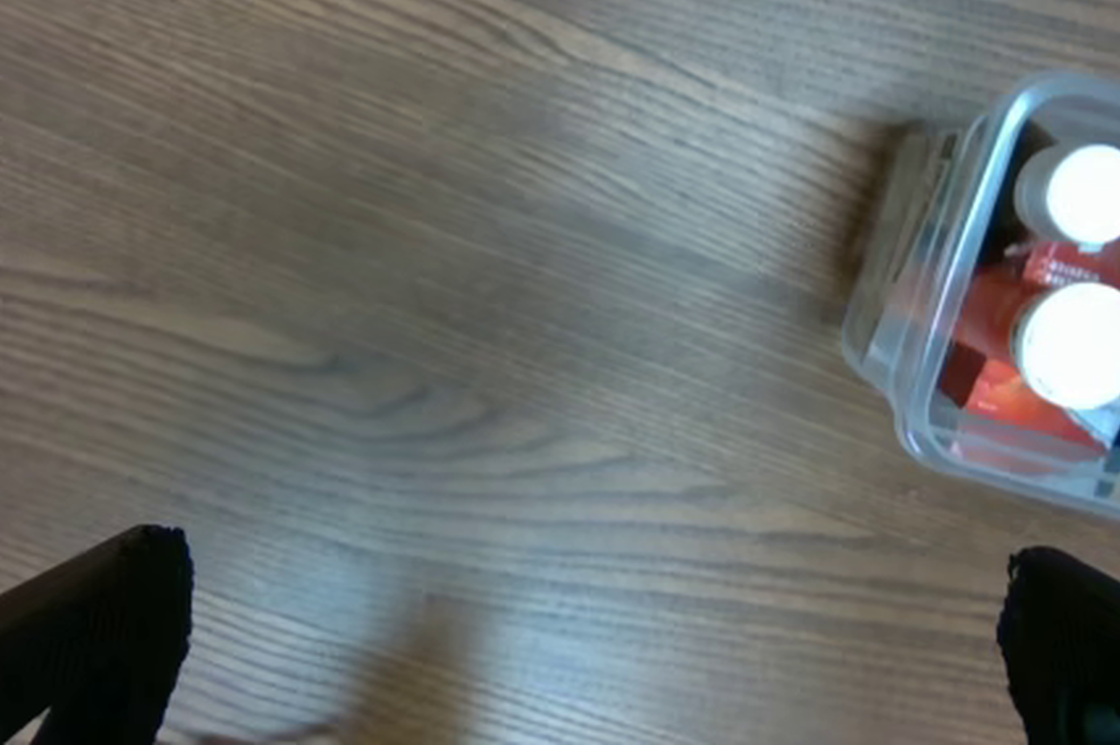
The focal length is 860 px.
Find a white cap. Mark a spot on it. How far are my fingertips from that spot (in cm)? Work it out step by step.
Where the fingertips would meet: at (586, 577), depth ≈ 9.5 cm
White cap: at (1081, 339), depth ≈ 22.7 cm
Forward = object depth − fingertip depth = 22.7 − 9.5 = 13.2 cm
Right of the fingertips ≈ 13.1 cm
Down from the fingertips ≈ -1.7 cm
Total distance = √(forward² + right² + down²) = √(13.2² + 13.1² + (-1.7)²) = 18.7 cm
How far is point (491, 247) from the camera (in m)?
0.354
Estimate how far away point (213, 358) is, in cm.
35.4
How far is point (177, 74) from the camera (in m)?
0.337
